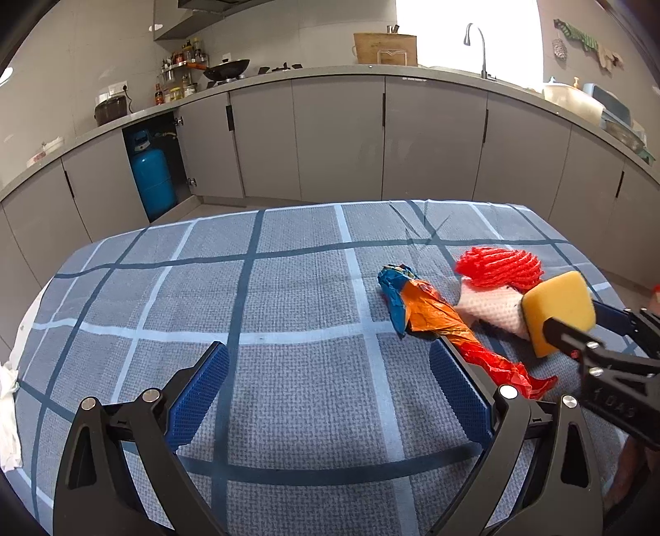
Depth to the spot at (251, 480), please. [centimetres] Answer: 10.4
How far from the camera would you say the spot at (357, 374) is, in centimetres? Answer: 15.9
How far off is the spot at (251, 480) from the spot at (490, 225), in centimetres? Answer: 38.3
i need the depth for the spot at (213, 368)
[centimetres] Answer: 9.4
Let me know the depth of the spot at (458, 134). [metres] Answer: 0.834
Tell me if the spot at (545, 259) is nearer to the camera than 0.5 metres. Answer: Yes.
